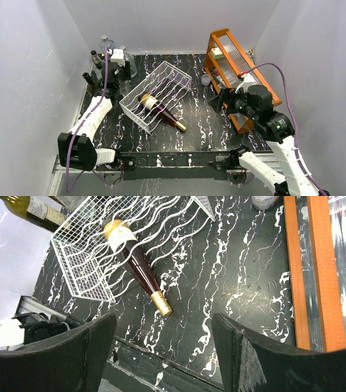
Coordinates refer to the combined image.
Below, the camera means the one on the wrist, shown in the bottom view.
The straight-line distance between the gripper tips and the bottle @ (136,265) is 331 mm.
